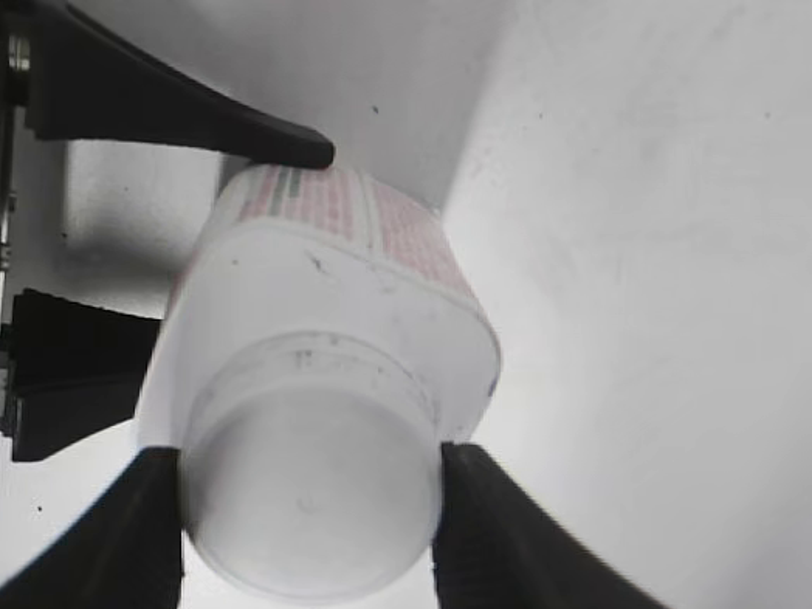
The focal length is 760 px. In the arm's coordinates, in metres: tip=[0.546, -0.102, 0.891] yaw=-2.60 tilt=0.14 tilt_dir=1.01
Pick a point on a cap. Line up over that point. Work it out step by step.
Cap: at (302, 490)
Going straight down, the gripper lands at: (312, 503)
Gap right in the image ≈ -0.002 m
Gap up in the image ≈ 0.009 m
Image right, in the arm's axes = (cos(yaw), sin(yaw)) = (cos(-2.60), sin(-2.60)) = (-0.857, -0.516)
Image up, in the arm's axes = (-sin(yaw), cos(yaw)) = (0.516, -0.857)
Move = gap right · image right + gap up · image up = -0.002 · (-0.857, -0.516) + 0.009 · (0.516, -0.857) = (0.006, -0.007) m
Goal = tip + move = (0.546, -0.102) + (0.006, -0.007) = (0.552, -0.109) m
Length of the move = √(0.006² + (-0.007)²) = 0.009 m
Lined up to begin with (within 0.02 m)? 0.009 < 0.02, so yes
